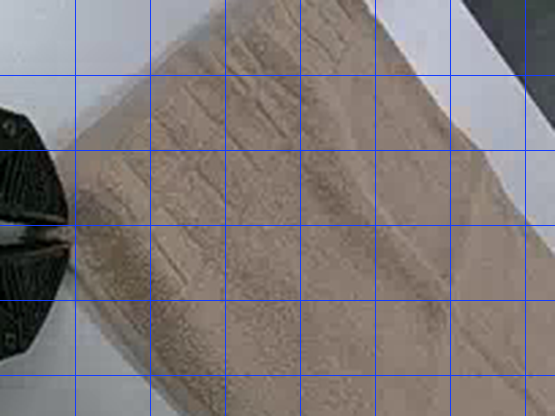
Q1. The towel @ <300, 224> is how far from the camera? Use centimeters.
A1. 29.9 centimeters.

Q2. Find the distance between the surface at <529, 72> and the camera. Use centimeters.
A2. 361.6 centimeters.

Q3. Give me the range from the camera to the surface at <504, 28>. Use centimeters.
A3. 359.7 centimeters.

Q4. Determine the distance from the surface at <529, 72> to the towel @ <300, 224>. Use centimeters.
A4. 373.4 centimeters.

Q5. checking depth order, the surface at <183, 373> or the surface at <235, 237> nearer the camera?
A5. The surface at <183, 373>.

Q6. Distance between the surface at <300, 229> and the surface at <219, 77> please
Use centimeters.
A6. 8.7 centimeters.

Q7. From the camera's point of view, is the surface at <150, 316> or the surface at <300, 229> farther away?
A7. The surface at <300, 229>.

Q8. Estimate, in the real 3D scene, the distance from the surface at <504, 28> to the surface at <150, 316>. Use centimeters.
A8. 382.3 centimeters.

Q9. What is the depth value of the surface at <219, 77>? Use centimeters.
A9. 29.9 centimeters.

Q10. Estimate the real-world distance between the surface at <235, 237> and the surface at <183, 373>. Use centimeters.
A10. 6.9 centimeters.

